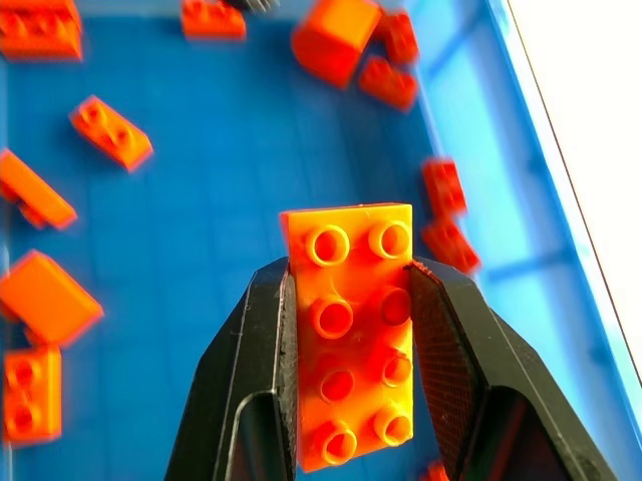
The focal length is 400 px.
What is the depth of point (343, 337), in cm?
9.3
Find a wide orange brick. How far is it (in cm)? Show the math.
Position in the image: (351, 347)
Edge pixels: (346, 207), (363, 455)
Apparent size = sqrt((363 - 346)**2 + (455 - 207)**2) = 249 px
Actual size ~ 6.2 cm
Distance from the camera = focal length * actual size / apparent size = 400 * 6.2 / 249 = 10.0 cm
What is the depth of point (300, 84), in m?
0.215
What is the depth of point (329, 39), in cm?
19.4
